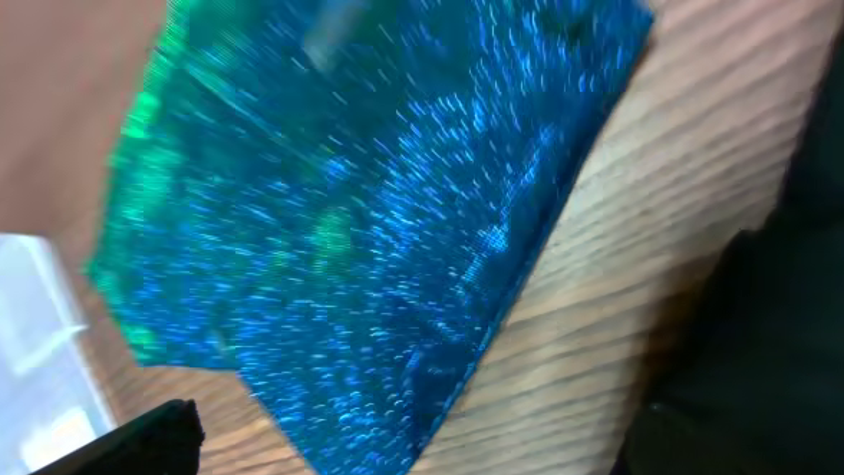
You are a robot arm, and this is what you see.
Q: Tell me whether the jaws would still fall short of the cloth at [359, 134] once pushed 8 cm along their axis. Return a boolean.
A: True
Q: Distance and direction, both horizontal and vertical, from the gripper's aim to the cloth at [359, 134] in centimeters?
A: left 2.5; up 3.5
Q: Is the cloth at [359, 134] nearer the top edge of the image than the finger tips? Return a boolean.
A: True
